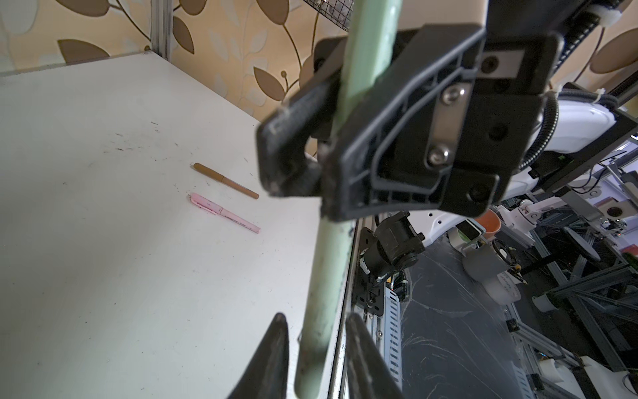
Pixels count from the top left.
which is deeper pixel (62, 62) or pixel (516, 101)
Options: pixel (516, 101) | pixel (62, 62)
pixel (62, 62)
Depth reading at pixel (519, 386)?
Options: 23.1 centimeters | 34.1 centimeters | 15.6 centimeters | 50.3 centimeters
50.3 centimeters
Does pixel (259, 18) or the barrel @ (328, 269) sit farther from the camera?
Options: the barrel @ (328, 269) | pixel (259, 18)
pixel (259, 18)
Pixel (232, 46) is further than pixel (225, 374) by how much?
Options: 121.5 centimeters | 18.5 centimeters | 64.9 centimeters | 34.6 centimeters
34.6 centimeters
distance from camera to pixel (235, 287)?
Options: 13.3 centimeters | 35.0 centimeters | 21.6 centimeters
35.0 centimeters
How far from the barrel @ (328, 269) is pixel (232, 46)?
Options: 10.9 centimeters | 74.2 centimeters | 39.1 centimeters | 20.6 centimeters
74.2 centimeters
What's the spatial distance between pixel (62, 62) and pixel (259, 18)?
Options: 43.5 centimeters | 95.0 centimeters
43.5 centimeters
Tell me how far it is between pixel (225, 374) and pixel (516, 101).
Options: 24.6 centimeters | 37.0 centimeters
37.0 centimeters
